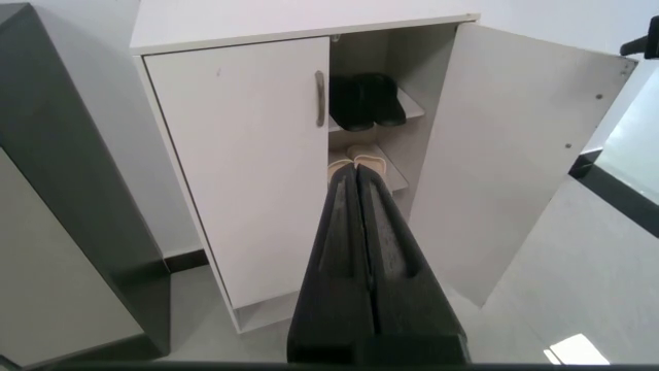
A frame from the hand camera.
shallower of point (137, 186) and point (267, 108): point (267, 108)
point (98, 291) z-depth: 697 millimetres
point (110, 280) depth: 700 millimetres
